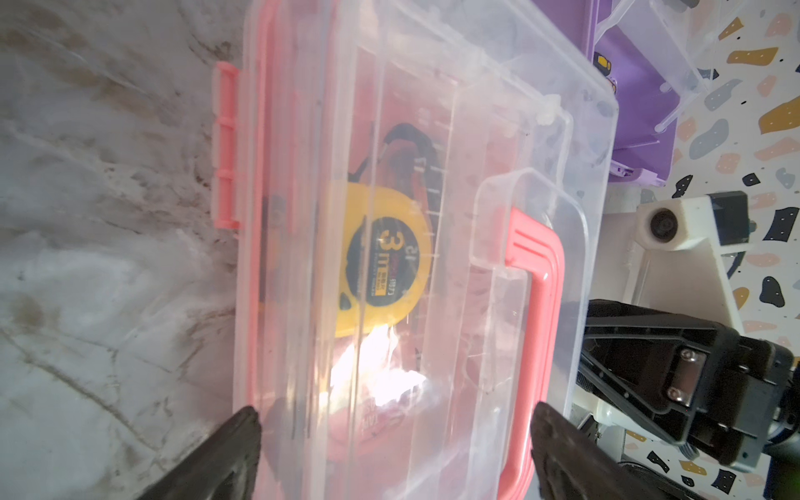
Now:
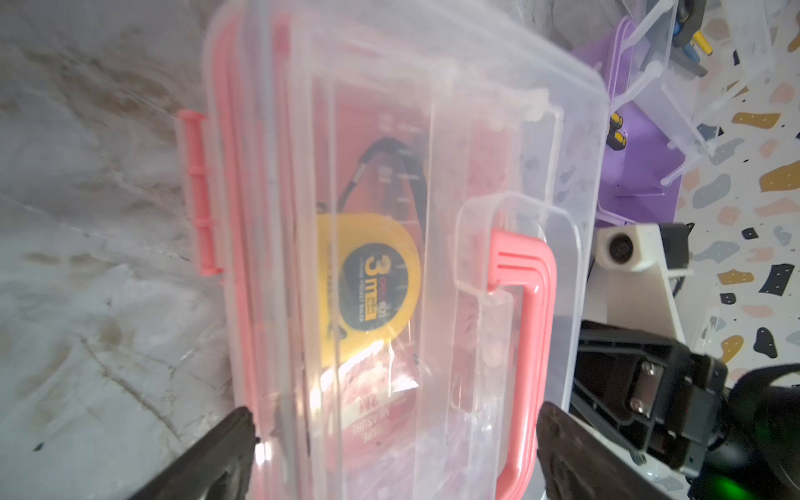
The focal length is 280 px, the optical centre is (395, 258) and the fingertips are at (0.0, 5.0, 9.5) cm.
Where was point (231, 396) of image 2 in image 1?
[194, 379]
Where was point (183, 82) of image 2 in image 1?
[83, 10]
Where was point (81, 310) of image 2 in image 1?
out of view
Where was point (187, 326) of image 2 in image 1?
[125, 302]
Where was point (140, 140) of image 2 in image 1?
[34, 81]
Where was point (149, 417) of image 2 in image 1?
[91, 407]
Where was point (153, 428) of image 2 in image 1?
[98, 419]
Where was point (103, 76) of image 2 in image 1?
out of view
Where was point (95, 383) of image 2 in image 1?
[16, 371]
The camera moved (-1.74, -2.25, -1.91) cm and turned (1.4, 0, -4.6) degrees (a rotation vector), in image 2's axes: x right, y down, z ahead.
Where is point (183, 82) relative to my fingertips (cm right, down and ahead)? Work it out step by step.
Match in image 1: (83, 10)
Lens distortion: small
With the camera's turn undone = (83, 10) rotated by (-1.4, 0, 4.6) degrees = (110, -1)
Disparity in y = -1 - 82 = -83 px
Pixels from centre = -1 - 258 = -259 px
Depth = (focal length * move down - pixels from centre * move ahead) / disparity = (280 * (-2.25) - (-259) * (-1.91)) / (-83) = (-630 - 494.69) / (-83) = -1124.69 / (-83) = 13.6 cm
Right of the camera ≈ -10.3 cm
Down from the camera ≈ -8.1 cm
From the fingertips = (right, down, depth) - fingertips = (-10.3, -8.1, 13.6) - (0.0, 5.0, 9.5) = (-10.3, -13.1, 4.1) cm
Between the fingers? no
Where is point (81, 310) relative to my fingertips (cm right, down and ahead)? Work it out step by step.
Match in image 1: out of view, so can't triangulate
Depth ≈ 13.1 cm
Right of the camera ≈ -14.7 cm
Down from the camera ≈ 2.2 cm
From the fingertips = (right, down, depth) - fingertips = (-14.7, 2.2, 13.1) - (0.0, 5.0, 9.5) = (-14.7, -2.8, 3.6) cm
Between the fingers? no
